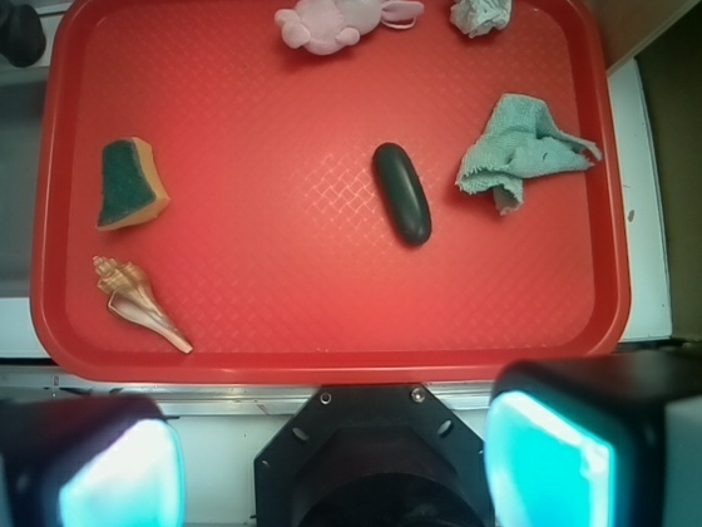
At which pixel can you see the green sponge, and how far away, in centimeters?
(x=128, y=182), 28.9 cm
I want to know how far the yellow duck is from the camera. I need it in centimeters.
Not in frame
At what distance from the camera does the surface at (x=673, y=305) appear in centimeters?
33.5 cm
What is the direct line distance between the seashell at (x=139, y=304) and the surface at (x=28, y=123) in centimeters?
19.1 cm
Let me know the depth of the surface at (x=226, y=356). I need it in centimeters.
29.8 cm
